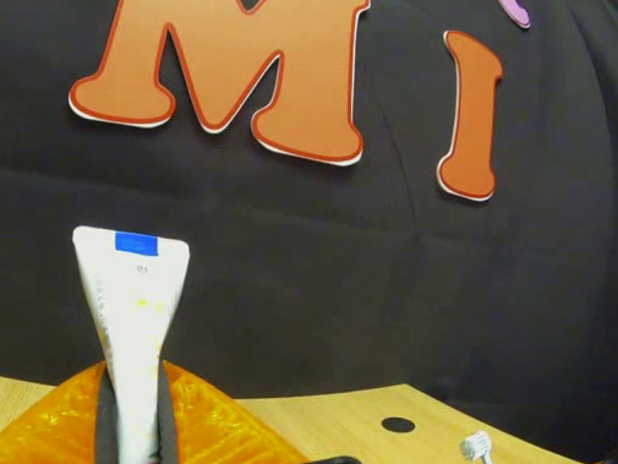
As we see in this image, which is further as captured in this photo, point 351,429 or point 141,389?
point 351,429

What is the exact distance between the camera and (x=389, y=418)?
0.498 metres

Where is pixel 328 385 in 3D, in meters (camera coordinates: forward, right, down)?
(0.574, 0.051, 0.262)

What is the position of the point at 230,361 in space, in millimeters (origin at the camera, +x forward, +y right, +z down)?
(502, -93, 199)

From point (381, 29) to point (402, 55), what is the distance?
0.054m

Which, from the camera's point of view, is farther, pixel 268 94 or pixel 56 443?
pixel 268 94

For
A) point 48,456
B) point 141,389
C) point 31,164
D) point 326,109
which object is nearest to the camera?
point 48,456

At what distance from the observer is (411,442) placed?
429 millimetres

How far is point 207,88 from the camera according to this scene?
0.431m

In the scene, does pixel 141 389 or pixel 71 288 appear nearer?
pixel 141 389

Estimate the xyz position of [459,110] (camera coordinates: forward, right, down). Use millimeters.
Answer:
(593, 270, -206)

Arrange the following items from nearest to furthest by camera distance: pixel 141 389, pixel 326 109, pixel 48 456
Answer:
pixel 48 456 → pixel 141 389 → pixel 326 109

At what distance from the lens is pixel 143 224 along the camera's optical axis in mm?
425

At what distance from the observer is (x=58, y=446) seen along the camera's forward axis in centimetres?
6.8

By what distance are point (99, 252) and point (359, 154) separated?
1.464ft

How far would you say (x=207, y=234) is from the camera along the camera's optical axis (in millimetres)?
460

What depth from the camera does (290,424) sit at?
1.475 feet

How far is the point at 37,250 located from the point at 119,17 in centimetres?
34.8

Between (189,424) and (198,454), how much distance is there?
16 mm

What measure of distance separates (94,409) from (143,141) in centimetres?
39.0

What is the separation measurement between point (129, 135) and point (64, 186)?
0.341ft

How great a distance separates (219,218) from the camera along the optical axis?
463mm

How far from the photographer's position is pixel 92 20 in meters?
0.360
